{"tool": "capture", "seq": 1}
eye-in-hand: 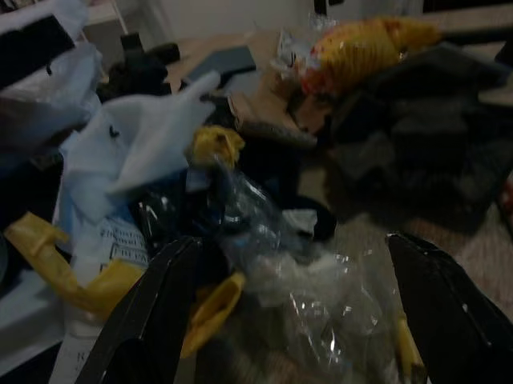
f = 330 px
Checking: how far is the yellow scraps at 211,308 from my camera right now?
5.4 inches
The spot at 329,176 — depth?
9.4 inches
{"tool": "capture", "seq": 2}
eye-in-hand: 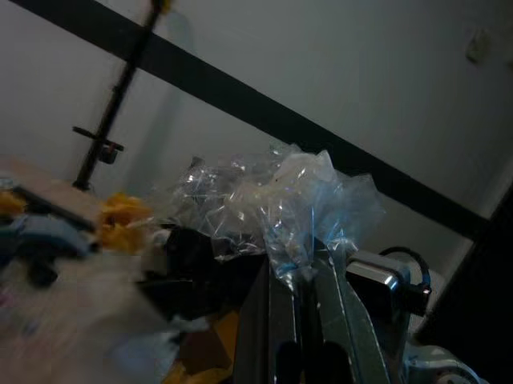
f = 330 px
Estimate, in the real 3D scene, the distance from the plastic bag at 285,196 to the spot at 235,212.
0.7 inches
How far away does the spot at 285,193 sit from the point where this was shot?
4.2 inches
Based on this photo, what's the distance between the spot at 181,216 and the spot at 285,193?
1.9 inches
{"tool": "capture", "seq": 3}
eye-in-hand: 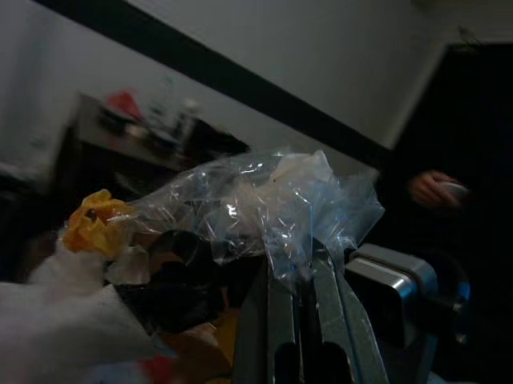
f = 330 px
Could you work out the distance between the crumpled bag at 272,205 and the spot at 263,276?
1.1 inches
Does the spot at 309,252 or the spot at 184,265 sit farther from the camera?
the spot at 184,265
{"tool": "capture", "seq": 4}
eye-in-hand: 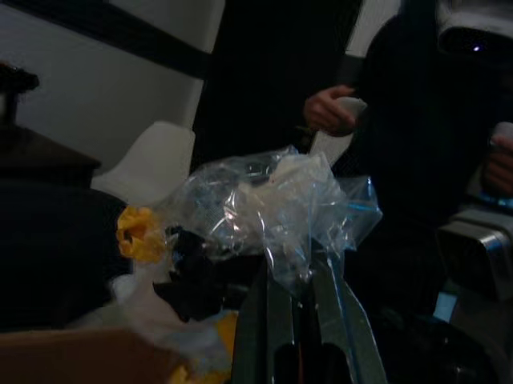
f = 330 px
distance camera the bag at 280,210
4.1 inches
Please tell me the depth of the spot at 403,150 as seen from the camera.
29.0 inches
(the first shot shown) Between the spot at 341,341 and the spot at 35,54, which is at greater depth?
the spot at 35,54
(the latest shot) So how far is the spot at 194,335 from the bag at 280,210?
2.6 inches
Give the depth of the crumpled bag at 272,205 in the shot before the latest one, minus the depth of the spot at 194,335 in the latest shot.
-0.9 inches
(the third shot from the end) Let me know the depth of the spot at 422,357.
11.7 inches
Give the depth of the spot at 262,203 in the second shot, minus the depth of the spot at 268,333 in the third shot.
1.4 inches
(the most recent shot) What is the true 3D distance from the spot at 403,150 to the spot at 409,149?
0.5 inches
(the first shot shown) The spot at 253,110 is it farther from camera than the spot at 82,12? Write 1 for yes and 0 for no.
0
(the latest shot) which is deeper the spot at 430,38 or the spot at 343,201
the spot at 430,38
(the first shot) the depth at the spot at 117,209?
6.2 inches
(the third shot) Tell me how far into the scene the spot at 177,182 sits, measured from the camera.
5.7 inches
